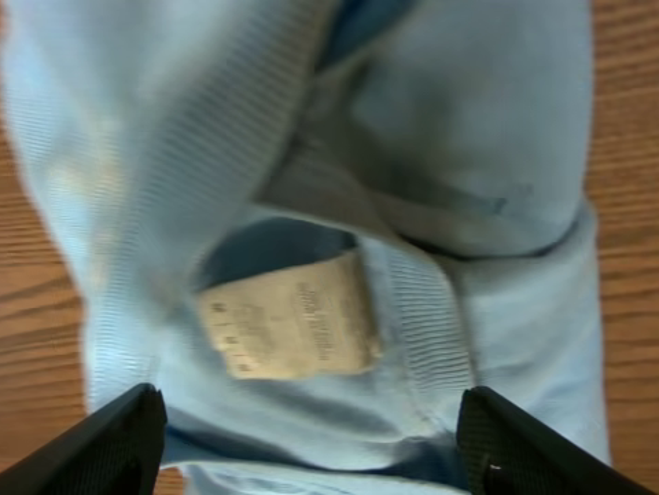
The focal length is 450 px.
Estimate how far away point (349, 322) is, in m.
0.145
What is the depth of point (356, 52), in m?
0.131
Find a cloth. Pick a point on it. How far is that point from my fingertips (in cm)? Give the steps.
Where the fingertips would meet: pixel (309, 409), depth ≈ 9.5 cm
Cloth: pixel (398, 117), depth ≈ 13.6 cm
Forward = object depth − fingertip depth = 13.6 − 9.5 = 4.1 cm
Right of the fingertips ≈ 2.7 cm
Down from the fingertips ≈ -7.4 cm
Total distance = √(forward² + right² + down²) = √(4.1² + 2.7² + (-7.4)²) = 8.9 cm
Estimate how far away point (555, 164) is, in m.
0.133
